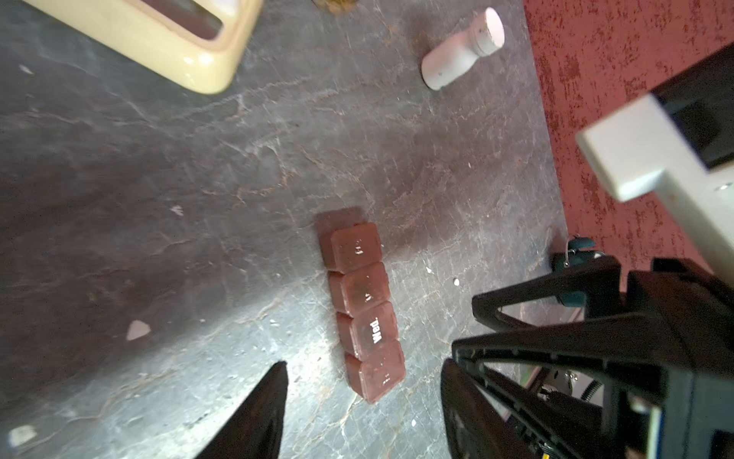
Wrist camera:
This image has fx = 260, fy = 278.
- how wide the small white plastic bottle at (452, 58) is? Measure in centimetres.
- About 3 centimetres
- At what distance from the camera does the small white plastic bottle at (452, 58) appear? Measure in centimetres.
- About 25 centimetres
